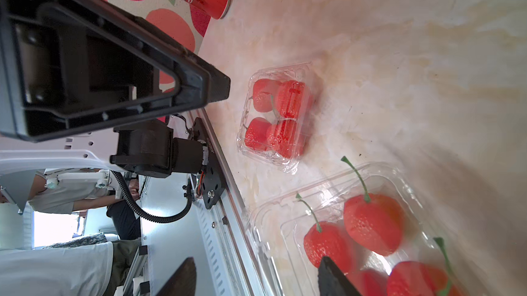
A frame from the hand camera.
Question: Should the hand be moved left or right to match up with the container near column 293, row 267?
A) left
B) right
Answer: B) right

Question: from the fingertips, is the strawberry near column 256, row 133 under 10 centimetres away
A) Yes
B) No
Answer: B) No

Question: How far should I advance the hand so its fingertips are level with the container near column 293, row 267?
A) 3 centimetres
B) 5 centimetres
C) 2 centimetres
D) 8 centimetres
Answer: D) 8 centimetres

